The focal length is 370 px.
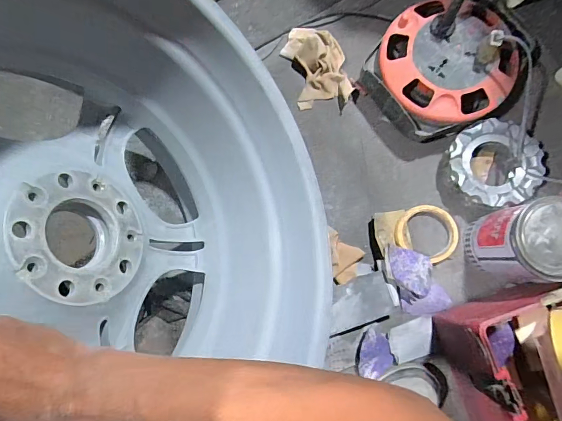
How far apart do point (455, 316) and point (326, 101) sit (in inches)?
15.13

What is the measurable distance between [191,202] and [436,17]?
1.488 ft

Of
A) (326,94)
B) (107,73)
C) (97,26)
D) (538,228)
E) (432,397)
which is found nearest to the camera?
(97,26)

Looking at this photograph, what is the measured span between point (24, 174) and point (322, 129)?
0.436 meters

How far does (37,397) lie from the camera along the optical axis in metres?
0.246

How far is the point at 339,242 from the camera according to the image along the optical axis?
60.9 cm

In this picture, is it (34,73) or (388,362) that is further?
(388,362)

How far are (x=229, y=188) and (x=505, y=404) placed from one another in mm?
422

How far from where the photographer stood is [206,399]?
26.1 cm

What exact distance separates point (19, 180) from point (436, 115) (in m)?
0.537

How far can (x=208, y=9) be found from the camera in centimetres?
39.4

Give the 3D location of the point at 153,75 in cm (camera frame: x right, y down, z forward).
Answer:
(-15.7, -16.6, 45.0)

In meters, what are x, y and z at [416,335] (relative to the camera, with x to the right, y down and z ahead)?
(0.209, 0.194, 0.593)

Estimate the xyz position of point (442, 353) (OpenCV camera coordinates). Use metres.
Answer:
(0.258, 0.229, 0.616)

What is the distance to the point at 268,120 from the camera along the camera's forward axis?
1.550ft

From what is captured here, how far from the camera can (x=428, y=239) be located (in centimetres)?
62.3

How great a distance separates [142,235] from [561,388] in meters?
0.515

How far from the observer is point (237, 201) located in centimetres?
51.5

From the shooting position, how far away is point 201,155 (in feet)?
1.688

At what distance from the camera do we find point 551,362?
17.33 inches

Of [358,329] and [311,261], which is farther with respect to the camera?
[358,329]

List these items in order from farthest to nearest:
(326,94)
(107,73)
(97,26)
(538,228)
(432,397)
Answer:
(326,94)
(432,397)
(538,228)
(107,73)
(97,26)

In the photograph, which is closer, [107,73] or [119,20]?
[119,20]
